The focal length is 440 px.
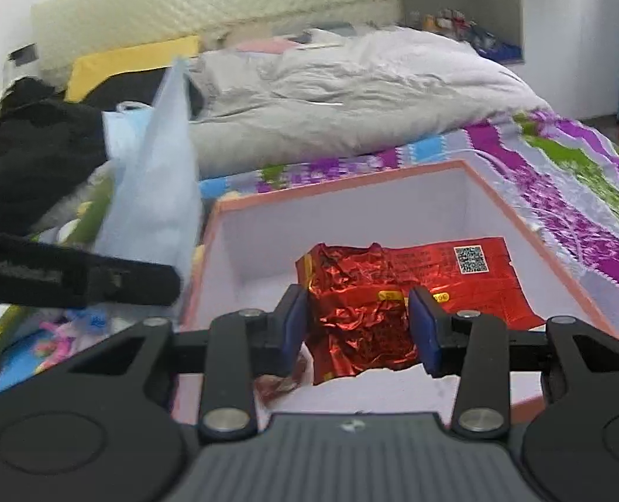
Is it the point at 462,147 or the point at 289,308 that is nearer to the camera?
the point at 289,308

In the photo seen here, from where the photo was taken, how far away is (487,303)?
0.506 ft

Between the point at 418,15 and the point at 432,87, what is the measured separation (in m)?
1.199

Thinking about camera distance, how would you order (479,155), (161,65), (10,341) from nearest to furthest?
(10,341) < (479,155) < (161,65)

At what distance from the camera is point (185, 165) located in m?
0.216

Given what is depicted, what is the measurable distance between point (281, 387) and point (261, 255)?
0.192 metres

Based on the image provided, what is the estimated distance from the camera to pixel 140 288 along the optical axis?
0.160m

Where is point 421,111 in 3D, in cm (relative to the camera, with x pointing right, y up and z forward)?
(21.8, 27.1, 80.1)

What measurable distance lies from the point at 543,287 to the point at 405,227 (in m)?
0.220

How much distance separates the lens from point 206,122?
0.800m

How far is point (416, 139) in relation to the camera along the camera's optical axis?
0.770 meters

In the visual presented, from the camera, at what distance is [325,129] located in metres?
0.749

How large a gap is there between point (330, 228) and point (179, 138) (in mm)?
325

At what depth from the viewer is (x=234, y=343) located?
0.086 metres

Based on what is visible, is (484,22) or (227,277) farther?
(484,22)

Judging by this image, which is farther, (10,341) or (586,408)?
(10,341)

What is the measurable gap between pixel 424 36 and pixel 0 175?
1.267 meters

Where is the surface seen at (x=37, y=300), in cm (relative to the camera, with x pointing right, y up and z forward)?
(-7.9, -1.7, 10.8)

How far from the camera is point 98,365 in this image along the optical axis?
7.9 centimetres

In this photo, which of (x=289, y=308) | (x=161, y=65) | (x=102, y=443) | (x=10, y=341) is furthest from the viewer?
(x=161, y=65)

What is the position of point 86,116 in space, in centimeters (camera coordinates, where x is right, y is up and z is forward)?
(-45.8, 25.3, 76.6)

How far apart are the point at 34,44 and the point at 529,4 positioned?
7.676 feet

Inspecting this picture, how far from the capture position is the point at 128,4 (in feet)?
5.339
